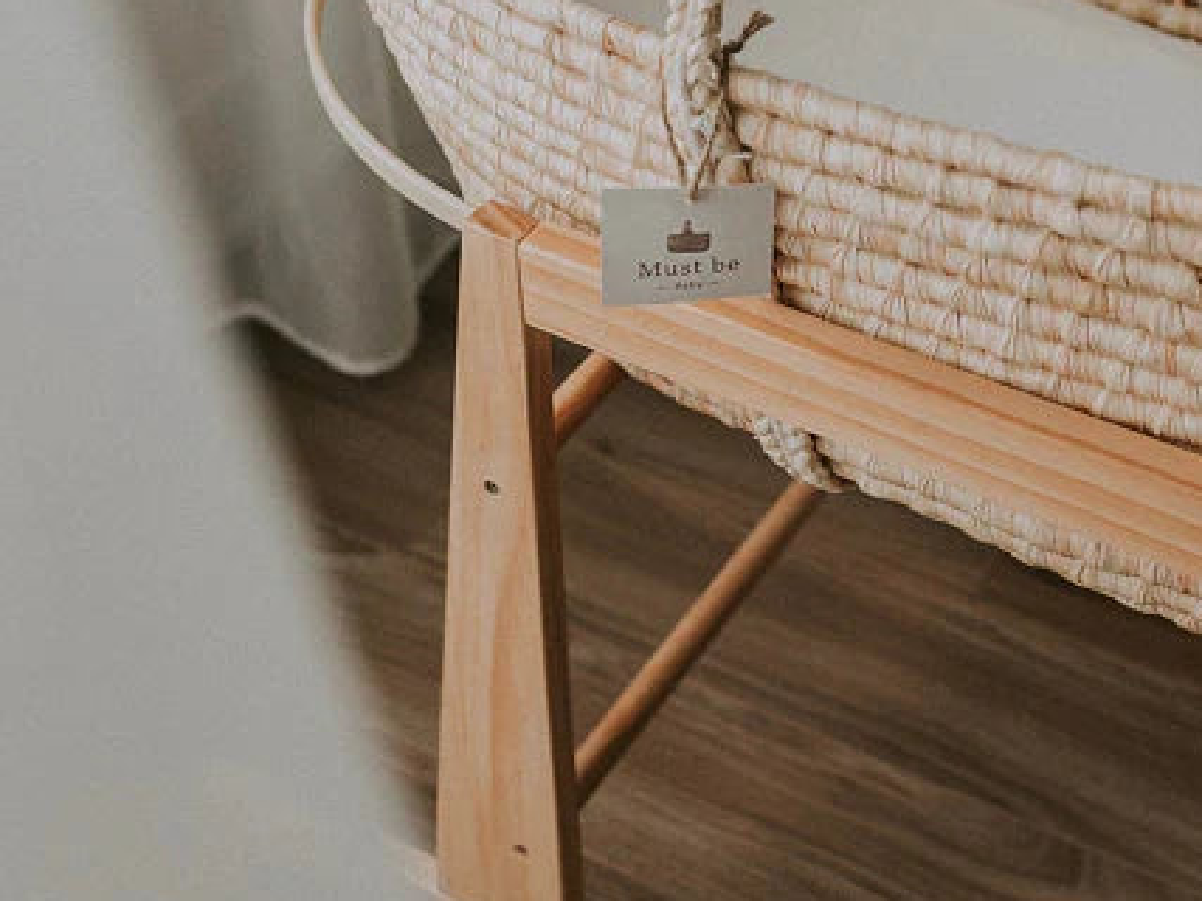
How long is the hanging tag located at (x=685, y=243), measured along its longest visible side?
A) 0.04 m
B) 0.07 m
B

